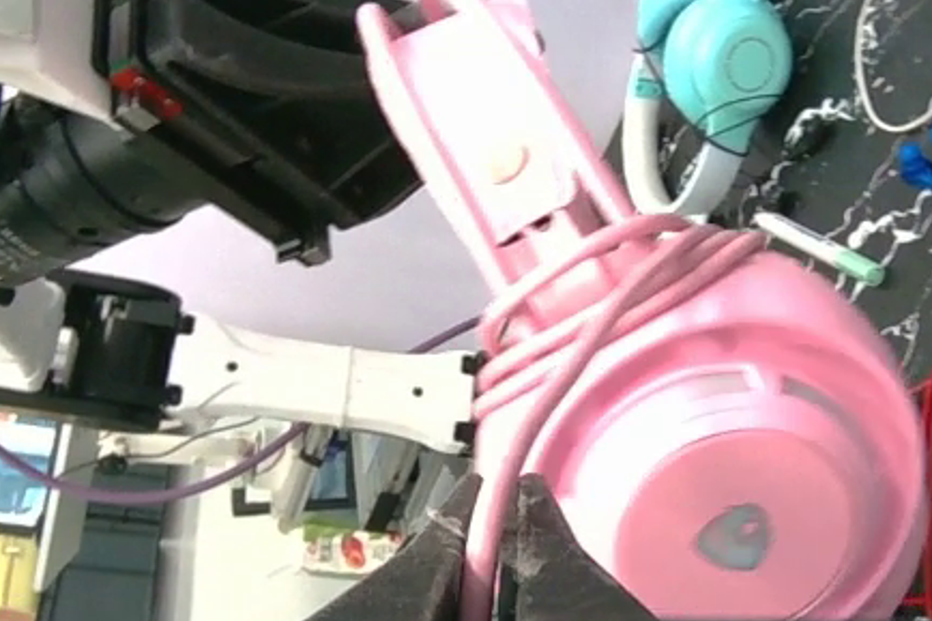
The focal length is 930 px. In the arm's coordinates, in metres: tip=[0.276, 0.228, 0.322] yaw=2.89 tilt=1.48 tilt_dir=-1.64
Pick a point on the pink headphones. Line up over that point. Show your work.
Pink headphones: pixel (729, 456)
Where the gripper would land: right of the picture
Offset right in the picture ≈ -0.010 m
Offset up in the picture ≈ 0.020 m
Picture right, in the arm's axes = (cos(yaw), sin(yaw)) = (cos(2.89), sin(2.89)) = (-0.969, 0.249)
Picture up, in the arm's axes = (-sin(yaw), cos(yaw)) = (-0.249, -0.969)
Move = offset right × picture right + offset up × picture up = -0.010 × (-0.969, 0.249) + 0.020 × (-0.249, -0.969) = (0.005, -0.022) m
Target = tip + move = (0.276, 0.228) + (0.005, -0.022) = (0.281, 0.206) m
Length of the move = √(0.005² + (-0.022)²) = 0.023 m
Already lined up (within 0.02 m)? 0.023 ≥ 0.02, so no
